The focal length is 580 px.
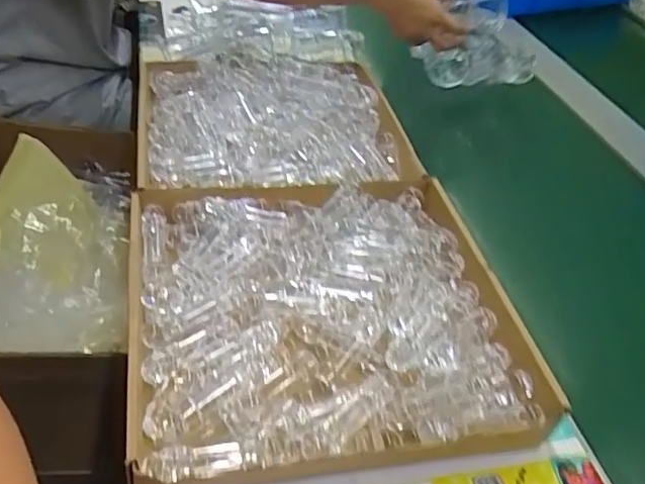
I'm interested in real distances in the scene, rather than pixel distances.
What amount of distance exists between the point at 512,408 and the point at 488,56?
1.845ft

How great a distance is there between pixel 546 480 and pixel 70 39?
0.839 meters

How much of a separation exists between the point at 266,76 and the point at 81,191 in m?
0.359

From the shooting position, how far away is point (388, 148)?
2.255 ft

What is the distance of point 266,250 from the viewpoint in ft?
1.693

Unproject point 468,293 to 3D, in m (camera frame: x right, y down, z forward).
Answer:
(0.128, 0.044, 0.540)

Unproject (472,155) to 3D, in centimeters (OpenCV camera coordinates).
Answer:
(23.1, -13.8, 92.3)

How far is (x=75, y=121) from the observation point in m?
0.925

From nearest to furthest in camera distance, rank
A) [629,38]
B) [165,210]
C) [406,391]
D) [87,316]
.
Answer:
[406,391] → [165,210] → [87,316] → [629,38]

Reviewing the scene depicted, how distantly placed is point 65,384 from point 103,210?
312mm

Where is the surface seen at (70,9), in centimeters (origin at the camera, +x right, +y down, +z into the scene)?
(-37.7, -34.8, 81.2)

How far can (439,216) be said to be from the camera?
2.068ft

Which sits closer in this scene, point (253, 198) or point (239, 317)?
point (239, 317)

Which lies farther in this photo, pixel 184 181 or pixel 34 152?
pixel 34 152

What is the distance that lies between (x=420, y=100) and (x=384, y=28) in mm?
125

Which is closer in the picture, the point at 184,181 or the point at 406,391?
the point at 406,391

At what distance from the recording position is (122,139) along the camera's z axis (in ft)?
2.789

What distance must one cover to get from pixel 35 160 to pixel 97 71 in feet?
0.675

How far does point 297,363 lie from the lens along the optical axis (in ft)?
1.589

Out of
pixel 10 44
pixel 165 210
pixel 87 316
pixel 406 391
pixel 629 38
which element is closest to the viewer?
pixel 406 391

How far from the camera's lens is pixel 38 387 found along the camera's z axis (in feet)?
2.077

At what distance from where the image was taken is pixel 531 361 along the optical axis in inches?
19.12

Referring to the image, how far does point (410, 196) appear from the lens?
0.613 meters
